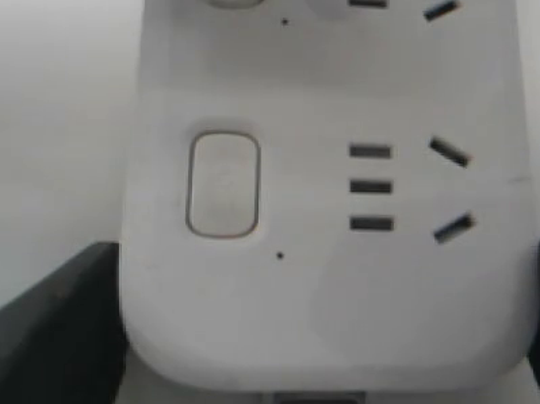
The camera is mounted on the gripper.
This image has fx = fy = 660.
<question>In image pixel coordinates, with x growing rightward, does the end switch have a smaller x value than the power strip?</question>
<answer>yes</answer>
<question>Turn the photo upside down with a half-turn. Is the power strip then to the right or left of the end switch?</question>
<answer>left</answer>
